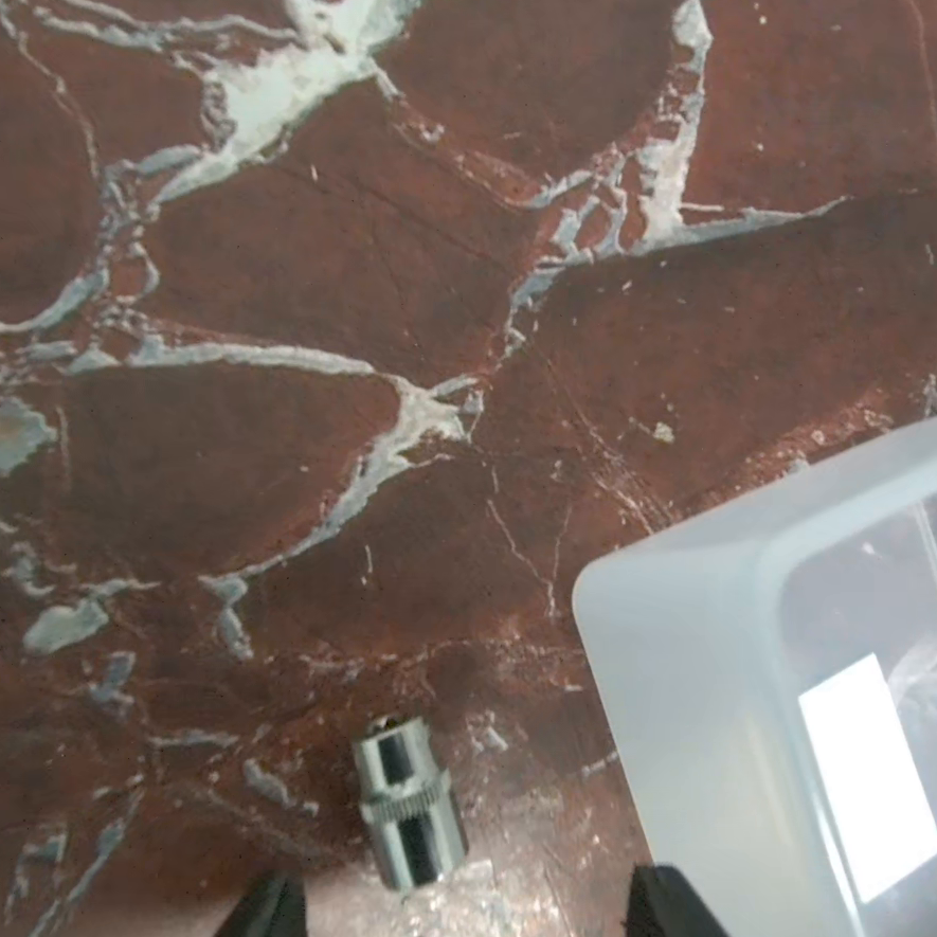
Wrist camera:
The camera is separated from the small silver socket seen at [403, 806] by 13 centimetres.
